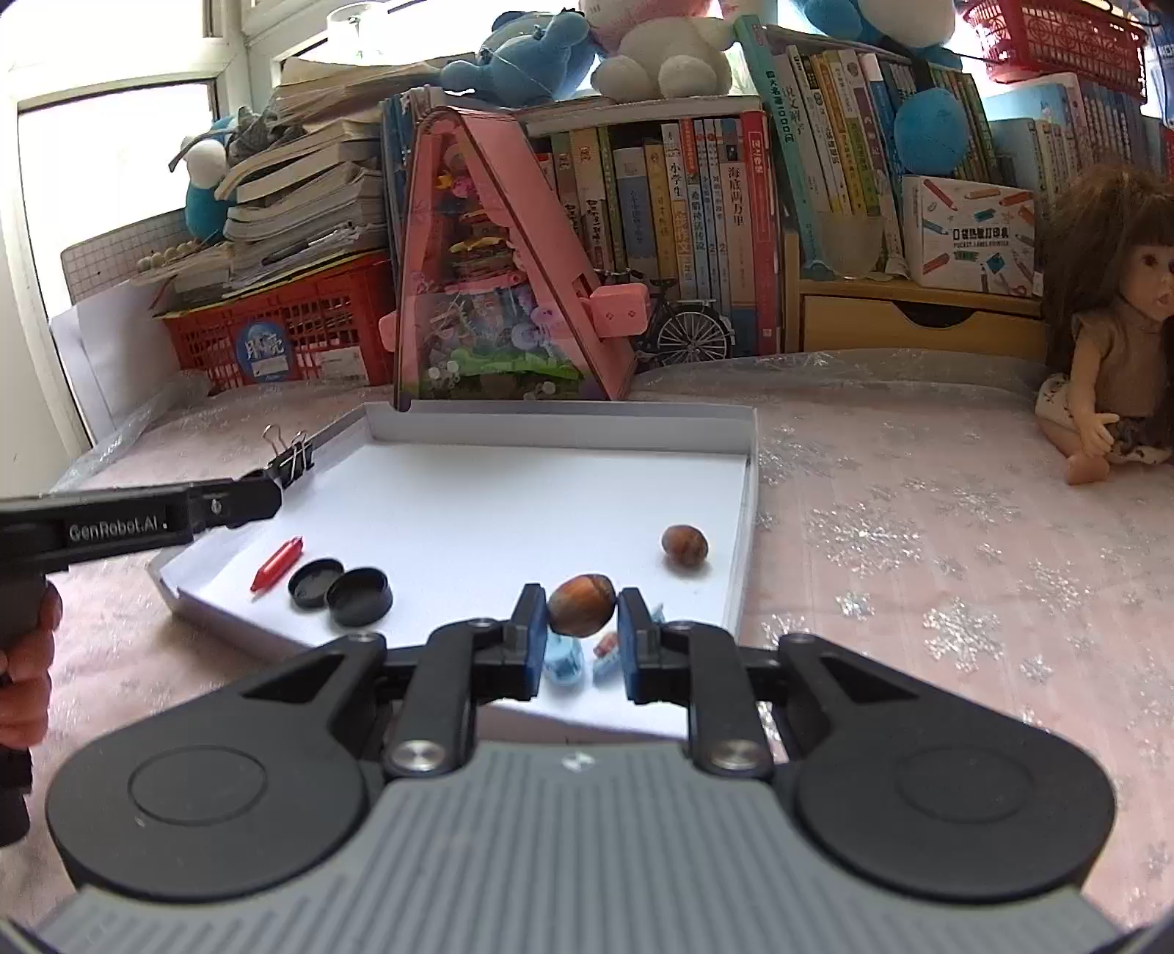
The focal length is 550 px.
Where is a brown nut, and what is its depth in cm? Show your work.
Position in the image: (687, 548)
Edge pixels: (662, 547), (707, 547)
Apparent span = 707 - 662 = 45 px
True span: about 2.1 cm
Depth = focal length * true span / apparent span = 550 * 2.1 / 45 = 25.7 cm
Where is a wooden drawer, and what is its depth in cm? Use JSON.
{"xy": [833, 323], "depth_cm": 40.2}
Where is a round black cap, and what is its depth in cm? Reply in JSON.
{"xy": [360, 594], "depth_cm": 24.5}
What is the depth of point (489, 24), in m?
0.486
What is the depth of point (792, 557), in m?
0.252
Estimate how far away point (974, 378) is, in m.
0.361
